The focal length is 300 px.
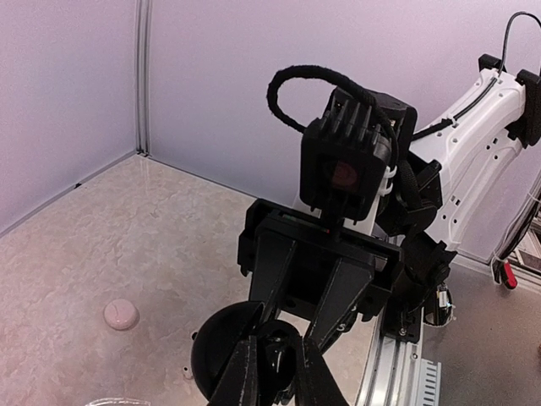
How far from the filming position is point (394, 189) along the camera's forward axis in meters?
0.241

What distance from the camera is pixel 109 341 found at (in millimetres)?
346

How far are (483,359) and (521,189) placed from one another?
372 millimetres

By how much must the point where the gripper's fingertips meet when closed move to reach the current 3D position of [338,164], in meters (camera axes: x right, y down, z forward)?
(0.026, -0.066, 0.023)

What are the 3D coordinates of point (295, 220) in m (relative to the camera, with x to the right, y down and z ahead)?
(0.014, 0.010, 0.176)

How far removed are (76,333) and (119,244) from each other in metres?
0.197

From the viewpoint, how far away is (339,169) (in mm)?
119

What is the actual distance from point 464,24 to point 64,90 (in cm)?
83.8

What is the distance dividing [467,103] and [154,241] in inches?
21.19

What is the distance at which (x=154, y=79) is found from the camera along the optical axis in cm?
73.3

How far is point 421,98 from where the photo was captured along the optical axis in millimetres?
514

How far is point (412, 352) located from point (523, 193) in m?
0.436

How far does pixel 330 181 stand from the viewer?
0.416ft

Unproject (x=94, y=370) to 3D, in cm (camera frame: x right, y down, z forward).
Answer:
(-23.5, 22.1, 30.5)

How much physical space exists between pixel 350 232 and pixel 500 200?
0.587 metres

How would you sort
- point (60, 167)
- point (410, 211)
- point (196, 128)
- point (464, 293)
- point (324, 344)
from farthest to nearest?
point (196, 128) → point (60, 167) → point (464, 293) → point (410, 211) → point (324, 344)

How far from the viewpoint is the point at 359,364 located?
378mm

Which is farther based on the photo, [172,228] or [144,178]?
[144,178]

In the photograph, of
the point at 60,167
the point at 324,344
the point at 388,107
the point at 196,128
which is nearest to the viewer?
the point at 324,344

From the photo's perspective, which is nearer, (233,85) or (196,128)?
(233,85)

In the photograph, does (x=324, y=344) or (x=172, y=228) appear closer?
(x=324, y=344)

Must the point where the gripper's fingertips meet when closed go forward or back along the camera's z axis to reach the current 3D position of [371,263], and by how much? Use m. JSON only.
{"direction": "forward", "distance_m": 0.057}

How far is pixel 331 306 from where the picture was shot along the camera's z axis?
13.4 centimetres

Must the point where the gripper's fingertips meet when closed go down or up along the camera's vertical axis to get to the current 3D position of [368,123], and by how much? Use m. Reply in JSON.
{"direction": "up", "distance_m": 0.083}

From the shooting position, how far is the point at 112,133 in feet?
2.373

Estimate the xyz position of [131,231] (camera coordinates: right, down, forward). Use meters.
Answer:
(-0.272, 0.054, 0.537)

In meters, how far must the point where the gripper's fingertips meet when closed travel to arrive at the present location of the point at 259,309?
0.020
